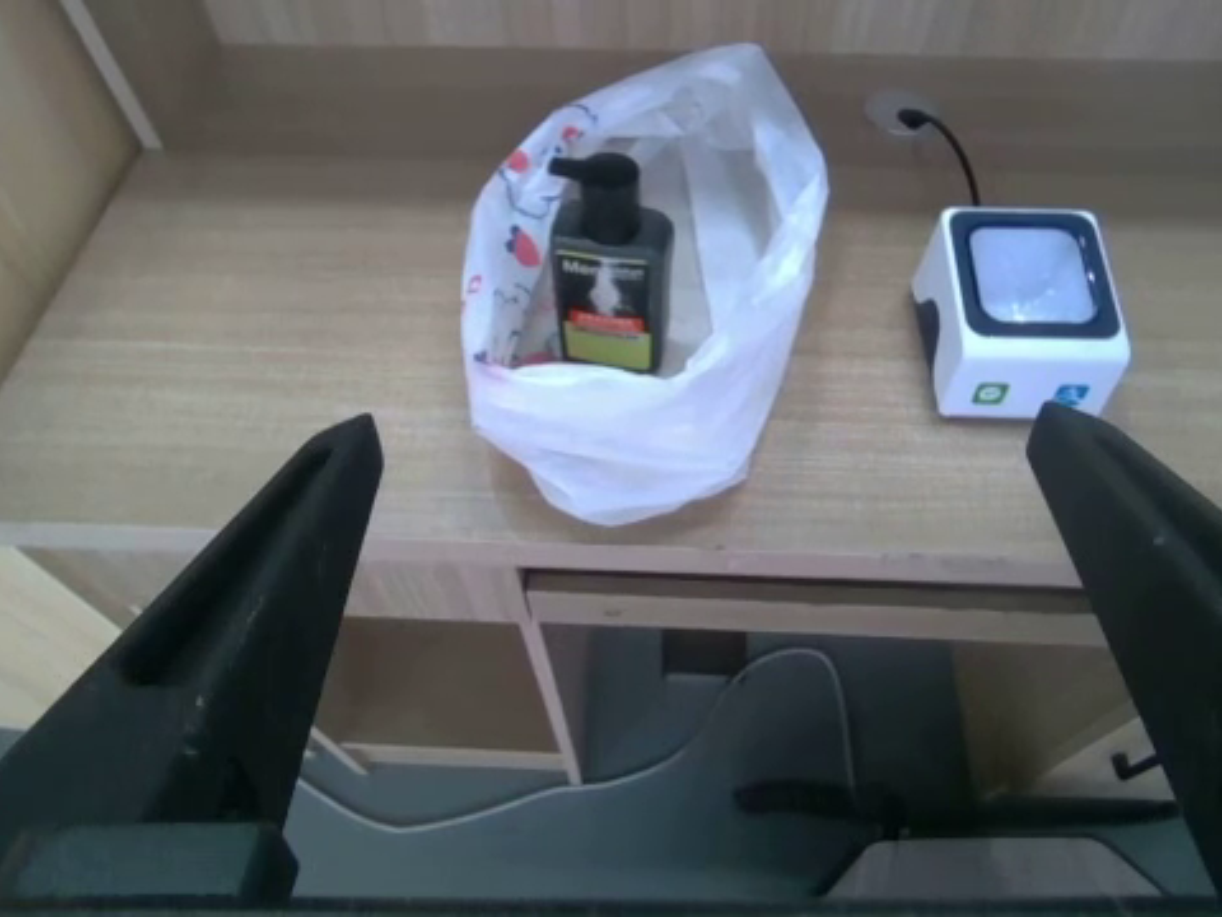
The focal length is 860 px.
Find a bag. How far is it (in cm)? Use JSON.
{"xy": [632, 444], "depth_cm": 40.4}
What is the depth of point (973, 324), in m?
0.45
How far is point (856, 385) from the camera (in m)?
0.51
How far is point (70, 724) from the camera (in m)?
0.08
